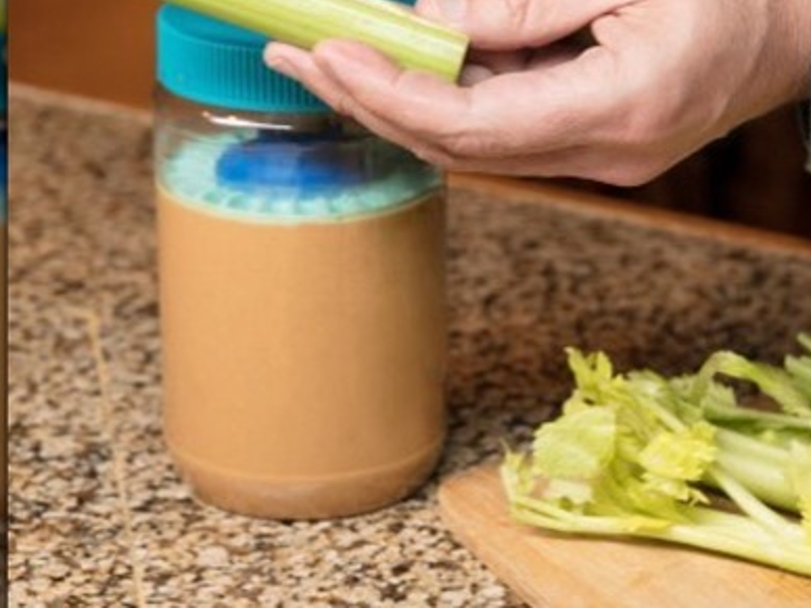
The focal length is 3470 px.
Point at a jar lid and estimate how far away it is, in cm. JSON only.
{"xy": [235, 61], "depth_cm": 116.7}
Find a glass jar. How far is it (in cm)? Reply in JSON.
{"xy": [289, 287], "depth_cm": 121.7}
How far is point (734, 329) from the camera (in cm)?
124.2
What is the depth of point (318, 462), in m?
1.220
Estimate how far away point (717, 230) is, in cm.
125.7
